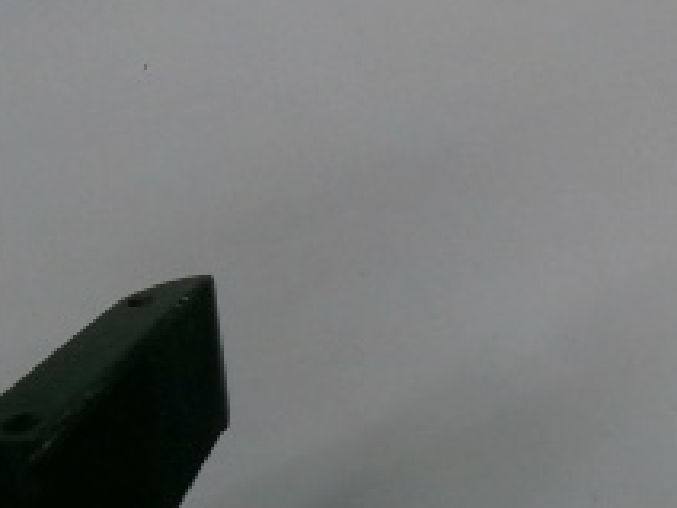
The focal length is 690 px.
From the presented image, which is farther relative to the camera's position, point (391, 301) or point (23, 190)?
point (23, 190)

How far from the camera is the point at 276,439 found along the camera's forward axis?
0.13m

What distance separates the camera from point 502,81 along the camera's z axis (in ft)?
0.63

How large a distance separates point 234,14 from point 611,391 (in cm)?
15.0

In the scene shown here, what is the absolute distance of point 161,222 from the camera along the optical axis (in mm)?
165

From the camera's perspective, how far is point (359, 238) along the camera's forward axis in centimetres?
16.1

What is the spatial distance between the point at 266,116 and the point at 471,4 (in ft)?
0.26

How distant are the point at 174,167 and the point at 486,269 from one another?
0.08m

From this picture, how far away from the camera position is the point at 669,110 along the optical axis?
184 mm

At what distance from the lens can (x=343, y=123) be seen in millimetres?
183

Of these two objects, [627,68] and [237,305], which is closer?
[237,305]

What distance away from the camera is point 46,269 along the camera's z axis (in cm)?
15.9

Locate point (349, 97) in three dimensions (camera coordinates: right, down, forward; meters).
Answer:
(0.004, -0.042, 0.188)

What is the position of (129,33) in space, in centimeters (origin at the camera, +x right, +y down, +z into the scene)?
(-5.7, -6.2, 20.5)

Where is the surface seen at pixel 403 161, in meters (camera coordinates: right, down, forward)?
(0.017, -0.023, 0.175)

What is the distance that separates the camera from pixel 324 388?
0.14 metres

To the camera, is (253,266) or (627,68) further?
(627,68)

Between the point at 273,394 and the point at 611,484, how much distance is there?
68 millimetres

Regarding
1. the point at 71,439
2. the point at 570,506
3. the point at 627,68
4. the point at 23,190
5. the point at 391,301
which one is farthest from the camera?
the point at 627,68

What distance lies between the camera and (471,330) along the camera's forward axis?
0.15m

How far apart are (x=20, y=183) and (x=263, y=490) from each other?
0.09 metres

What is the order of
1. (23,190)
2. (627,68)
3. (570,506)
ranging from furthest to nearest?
1. (627,68)
2. (23,190)
3. (570,506)

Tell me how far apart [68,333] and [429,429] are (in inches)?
2.93
